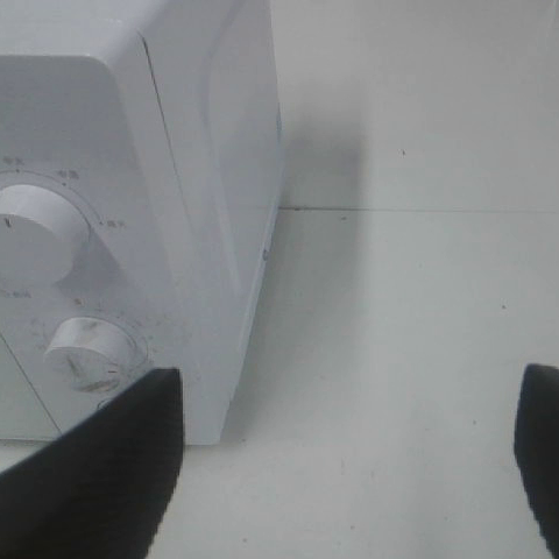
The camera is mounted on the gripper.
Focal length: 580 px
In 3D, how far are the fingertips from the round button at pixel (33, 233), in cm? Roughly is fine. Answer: 16 cm.
